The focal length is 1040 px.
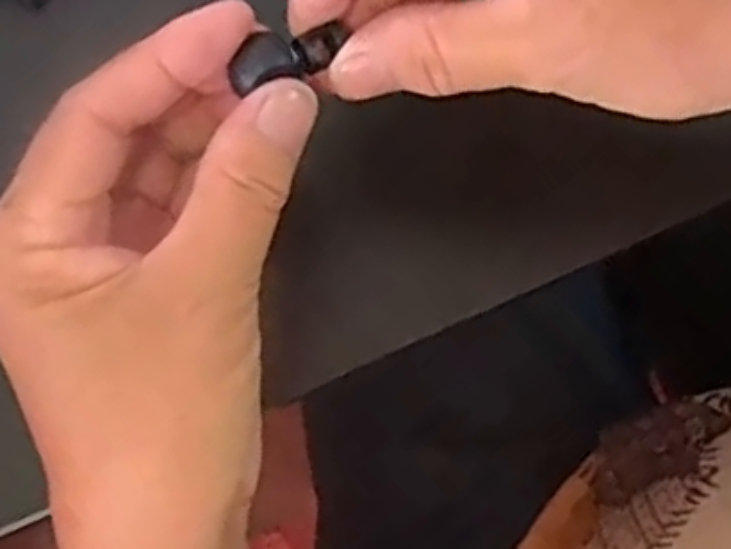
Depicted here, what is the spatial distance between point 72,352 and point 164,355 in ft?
0.068

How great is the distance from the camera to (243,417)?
0.791ft

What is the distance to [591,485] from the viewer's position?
400 millimetres

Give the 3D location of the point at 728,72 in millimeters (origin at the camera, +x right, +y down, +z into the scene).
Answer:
(80, -44, 226)

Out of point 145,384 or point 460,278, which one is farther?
point 460,278

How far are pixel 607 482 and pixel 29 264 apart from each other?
25.0 cm

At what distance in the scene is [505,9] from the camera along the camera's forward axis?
0.229m

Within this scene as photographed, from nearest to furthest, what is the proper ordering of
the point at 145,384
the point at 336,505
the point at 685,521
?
the point at 145,384, the point at 685,521, the point at 336,505

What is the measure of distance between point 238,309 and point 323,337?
0.580 feet

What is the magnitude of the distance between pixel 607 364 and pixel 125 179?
288 mm

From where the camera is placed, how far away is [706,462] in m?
0.356

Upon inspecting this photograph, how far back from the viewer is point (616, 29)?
22.1 centimetres

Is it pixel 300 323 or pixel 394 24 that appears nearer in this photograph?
pixel 394 24

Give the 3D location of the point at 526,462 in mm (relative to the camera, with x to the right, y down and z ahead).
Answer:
(71, 82, 458)

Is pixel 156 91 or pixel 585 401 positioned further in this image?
pixel 585 401

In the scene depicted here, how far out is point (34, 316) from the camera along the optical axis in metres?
0.232

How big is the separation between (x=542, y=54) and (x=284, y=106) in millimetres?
61

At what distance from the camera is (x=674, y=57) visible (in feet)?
0.734

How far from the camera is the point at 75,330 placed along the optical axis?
0.229 meters

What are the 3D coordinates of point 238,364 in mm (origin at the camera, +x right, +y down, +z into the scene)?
(-29, 20, 237)

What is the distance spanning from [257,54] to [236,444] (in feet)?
0.299

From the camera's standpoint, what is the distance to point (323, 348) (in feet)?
1.346

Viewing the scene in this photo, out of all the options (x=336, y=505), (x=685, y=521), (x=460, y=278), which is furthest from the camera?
(x=336, y=505)
